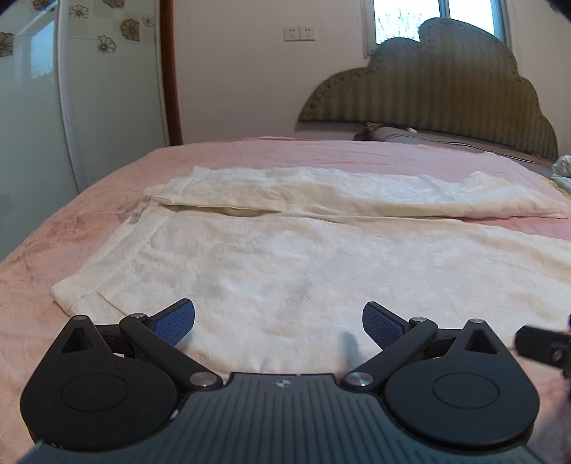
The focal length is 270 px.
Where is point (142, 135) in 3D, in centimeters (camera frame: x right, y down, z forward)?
(-70.0, -52.3, 113.5)

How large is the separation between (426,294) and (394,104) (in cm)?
139.5

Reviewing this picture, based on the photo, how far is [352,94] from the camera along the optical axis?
124.4 centimetres

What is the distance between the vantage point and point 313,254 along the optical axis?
0.785ft

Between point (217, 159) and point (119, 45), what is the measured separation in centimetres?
96.8

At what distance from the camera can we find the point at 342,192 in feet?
1.014

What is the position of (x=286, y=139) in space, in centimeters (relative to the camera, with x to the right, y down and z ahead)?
(1.3, -27.8, 70.8)

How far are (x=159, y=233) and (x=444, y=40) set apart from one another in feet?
5.566

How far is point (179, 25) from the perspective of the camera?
1108 millimetres

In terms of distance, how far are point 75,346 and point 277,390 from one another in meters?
0.070

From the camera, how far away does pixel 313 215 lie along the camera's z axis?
293 millimetres

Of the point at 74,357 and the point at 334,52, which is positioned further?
the point at 334,52

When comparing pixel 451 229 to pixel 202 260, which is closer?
pixel 202 260

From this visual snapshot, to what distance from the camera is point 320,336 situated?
169 millimetres

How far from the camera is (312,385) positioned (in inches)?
2.14

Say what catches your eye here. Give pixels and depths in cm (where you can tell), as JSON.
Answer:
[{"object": "green headboard", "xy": [446, 100], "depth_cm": 116.4}, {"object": "glass door", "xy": [36, 125]}, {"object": "pink bed", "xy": [250, 154], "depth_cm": 57.3}]

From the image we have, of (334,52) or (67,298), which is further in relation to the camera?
(334,52)

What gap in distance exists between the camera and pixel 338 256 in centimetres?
23.9
